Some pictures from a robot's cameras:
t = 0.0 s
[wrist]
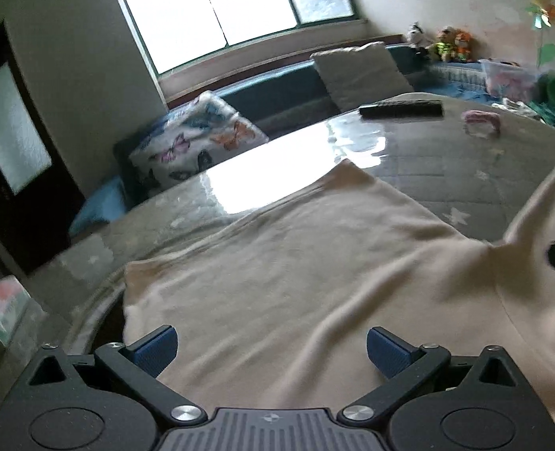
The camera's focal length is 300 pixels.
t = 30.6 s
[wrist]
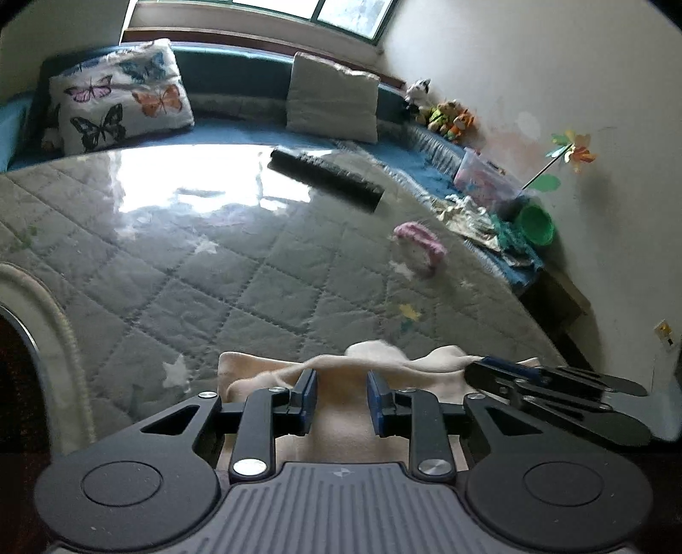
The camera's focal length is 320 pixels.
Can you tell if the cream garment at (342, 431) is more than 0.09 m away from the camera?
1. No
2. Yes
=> 2
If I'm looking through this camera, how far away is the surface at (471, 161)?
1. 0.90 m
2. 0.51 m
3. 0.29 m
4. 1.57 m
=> 4
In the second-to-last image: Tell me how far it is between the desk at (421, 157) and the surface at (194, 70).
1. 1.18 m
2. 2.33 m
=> 2
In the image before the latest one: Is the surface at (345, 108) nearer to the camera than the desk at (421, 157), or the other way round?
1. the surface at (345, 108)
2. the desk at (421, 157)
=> 2
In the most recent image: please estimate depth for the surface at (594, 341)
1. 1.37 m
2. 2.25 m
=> 1
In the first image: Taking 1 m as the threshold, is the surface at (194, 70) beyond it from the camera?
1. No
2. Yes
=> 2
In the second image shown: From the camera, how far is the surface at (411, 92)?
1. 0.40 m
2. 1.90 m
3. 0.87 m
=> 2
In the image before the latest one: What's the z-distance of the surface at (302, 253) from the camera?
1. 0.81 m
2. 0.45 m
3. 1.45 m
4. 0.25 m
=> 4
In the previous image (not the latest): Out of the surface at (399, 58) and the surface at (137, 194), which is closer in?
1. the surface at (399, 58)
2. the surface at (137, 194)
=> 2
